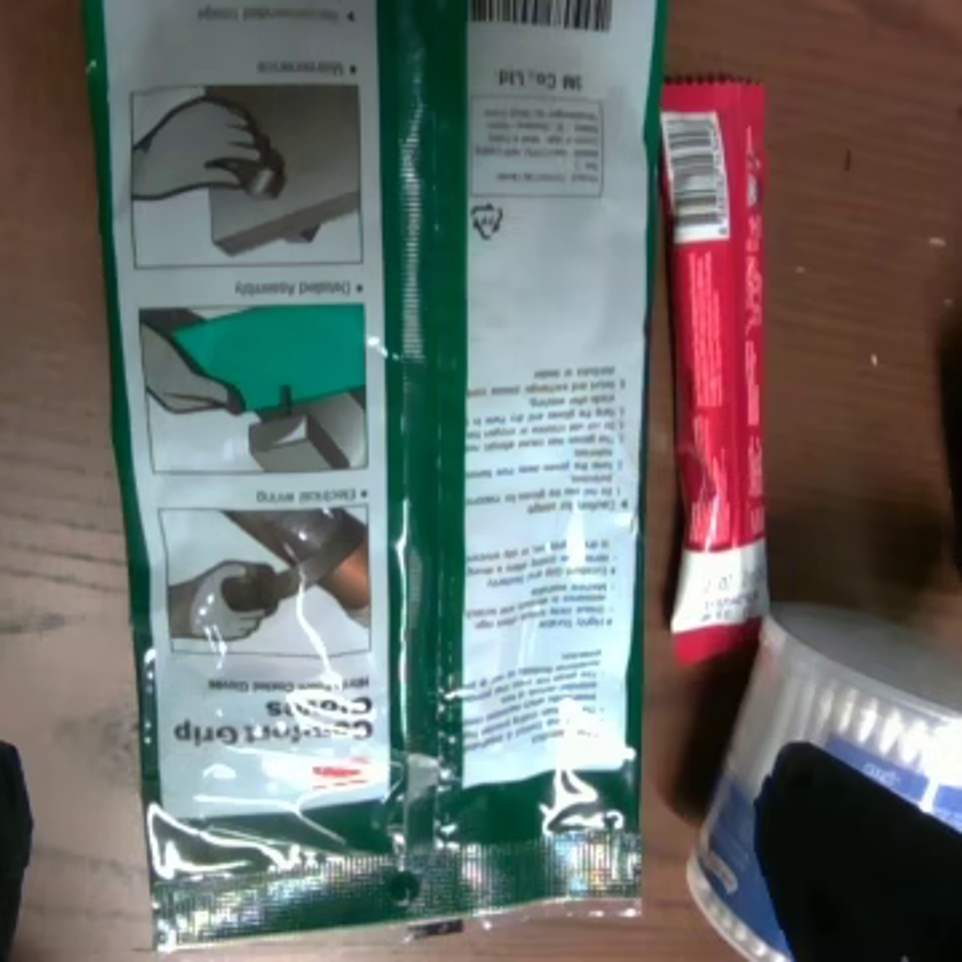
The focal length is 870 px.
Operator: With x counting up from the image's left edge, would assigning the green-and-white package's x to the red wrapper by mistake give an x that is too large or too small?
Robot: too small
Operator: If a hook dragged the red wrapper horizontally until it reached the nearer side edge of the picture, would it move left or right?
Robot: right
